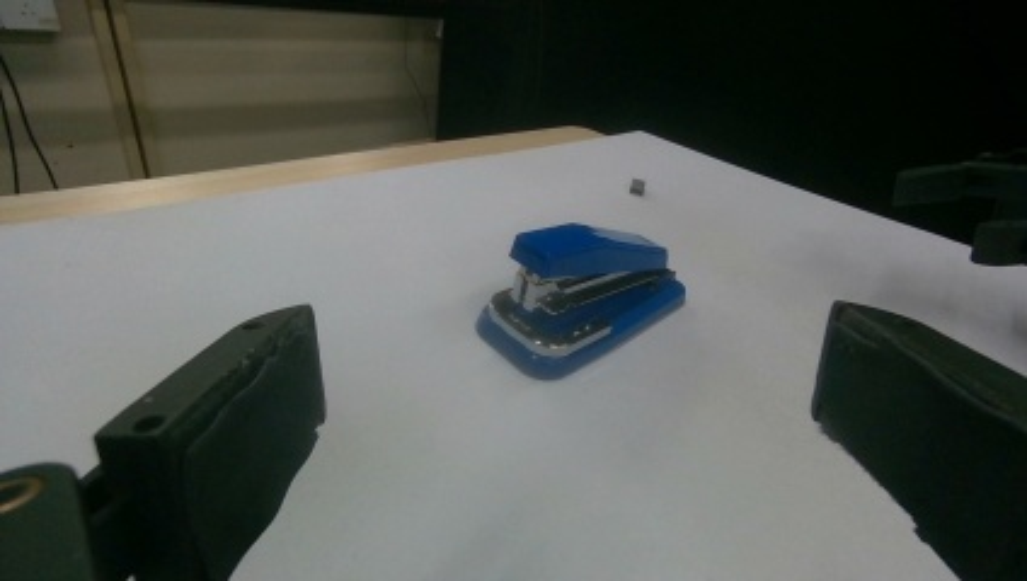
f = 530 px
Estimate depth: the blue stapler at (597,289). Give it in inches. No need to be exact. 11 inches
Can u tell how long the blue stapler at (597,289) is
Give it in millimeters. 108 millimeters
